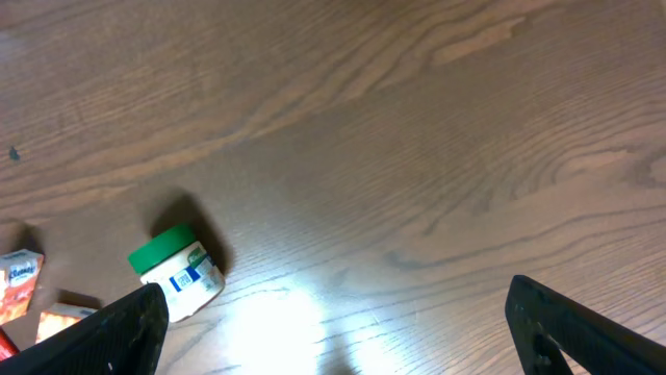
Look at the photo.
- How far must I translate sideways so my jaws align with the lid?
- 15.9 cm to the left.
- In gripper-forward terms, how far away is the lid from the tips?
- 21.4 cm.
